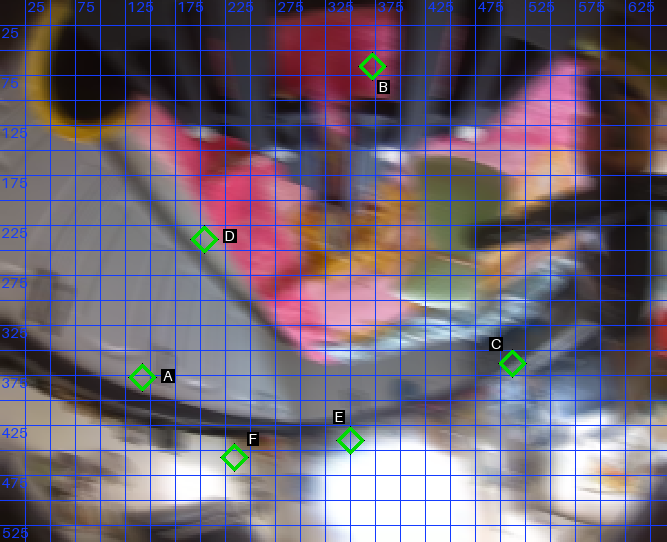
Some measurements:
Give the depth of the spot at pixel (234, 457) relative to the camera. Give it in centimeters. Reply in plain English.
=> Roughly 143cm from the viewpoint.
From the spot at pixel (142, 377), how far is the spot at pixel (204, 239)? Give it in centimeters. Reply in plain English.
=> Just about 66cm.
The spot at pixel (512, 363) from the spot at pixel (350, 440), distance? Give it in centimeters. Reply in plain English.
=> roughly 142cm
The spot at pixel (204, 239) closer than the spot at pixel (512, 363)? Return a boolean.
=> true
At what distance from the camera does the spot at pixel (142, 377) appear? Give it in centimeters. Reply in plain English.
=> 52cm from the camera.
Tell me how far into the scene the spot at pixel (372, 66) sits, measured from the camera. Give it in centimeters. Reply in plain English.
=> The depth is 17cm.
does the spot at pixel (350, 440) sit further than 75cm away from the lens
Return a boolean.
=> true
